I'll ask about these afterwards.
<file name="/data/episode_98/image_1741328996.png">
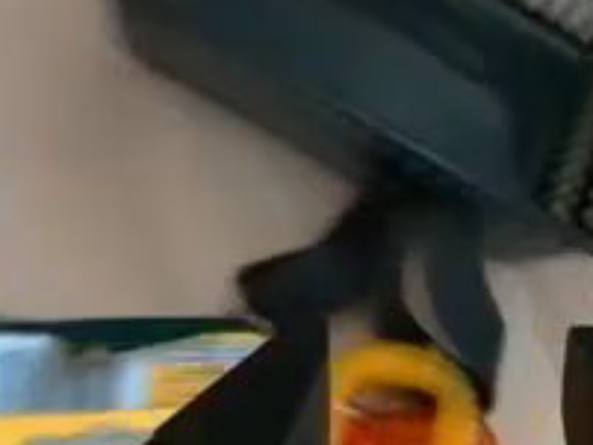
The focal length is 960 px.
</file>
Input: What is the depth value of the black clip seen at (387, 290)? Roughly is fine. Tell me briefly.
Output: Approximately 25 centimetres.
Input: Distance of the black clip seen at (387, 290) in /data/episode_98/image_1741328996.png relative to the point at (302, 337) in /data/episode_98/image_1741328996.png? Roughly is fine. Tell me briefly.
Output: 15 centimetres
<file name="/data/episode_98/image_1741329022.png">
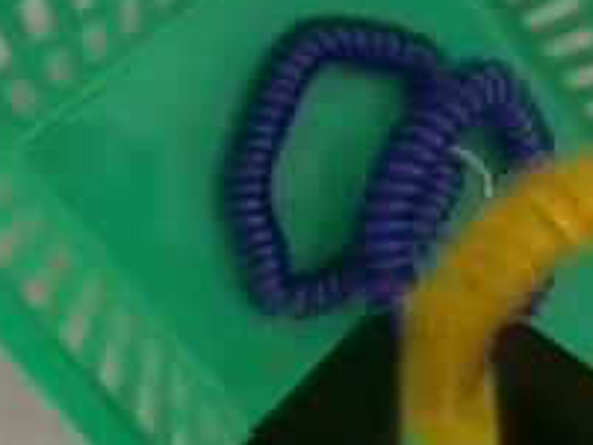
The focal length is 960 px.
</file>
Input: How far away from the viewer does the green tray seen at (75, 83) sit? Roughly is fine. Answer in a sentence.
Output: It's about 17 centimetres away.
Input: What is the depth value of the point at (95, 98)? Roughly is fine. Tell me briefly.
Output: Around 18 centimetres.
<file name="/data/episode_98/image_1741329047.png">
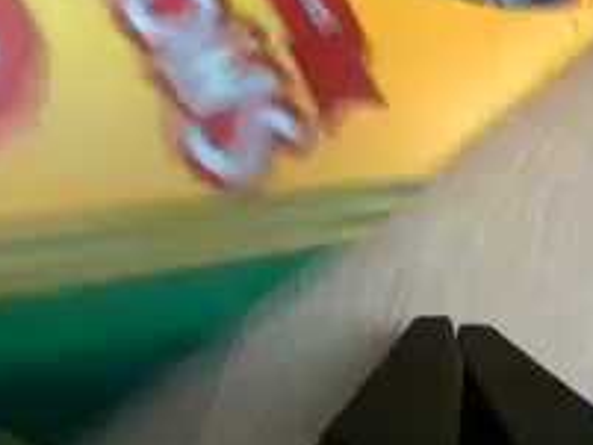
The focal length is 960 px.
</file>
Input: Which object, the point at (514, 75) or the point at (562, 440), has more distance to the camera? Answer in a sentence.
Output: It's the point at (514, 75).
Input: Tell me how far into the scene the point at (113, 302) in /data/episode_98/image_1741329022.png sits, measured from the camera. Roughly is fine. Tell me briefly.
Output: 17 centimetres, roughly.
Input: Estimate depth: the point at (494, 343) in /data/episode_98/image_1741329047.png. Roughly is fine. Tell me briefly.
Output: 10 centimetres.
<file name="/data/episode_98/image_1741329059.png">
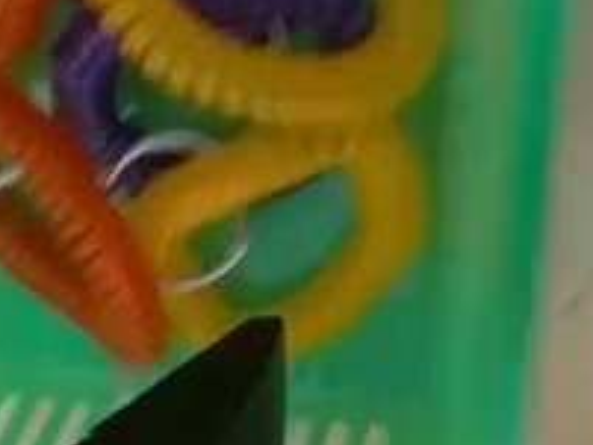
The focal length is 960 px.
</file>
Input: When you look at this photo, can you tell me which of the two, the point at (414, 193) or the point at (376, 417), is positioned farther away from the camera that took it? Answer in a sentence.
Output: The point at (376, 417), it's more distant.
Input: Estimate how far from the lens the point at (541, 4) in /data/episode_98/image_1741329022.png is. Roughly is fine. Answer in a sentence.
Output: It's roughly 18 centimetres from the lens.
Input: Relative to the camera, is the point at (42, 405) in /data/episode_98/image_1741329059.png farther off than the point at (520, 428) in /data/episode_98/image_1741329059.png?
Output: Yes.
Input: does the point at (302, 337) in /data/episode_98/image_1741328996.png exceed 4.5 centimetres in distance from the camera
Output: Yes.
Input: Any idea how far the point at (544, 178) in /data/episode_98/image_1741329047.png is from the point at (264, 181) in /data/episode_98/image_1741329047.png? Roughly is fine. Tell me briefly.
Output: Just about 4 centimetres.
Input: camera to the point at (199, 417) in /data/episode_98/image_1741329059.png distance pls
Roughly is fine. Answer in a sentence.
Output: It's roughly 8 centimetres from the lens.
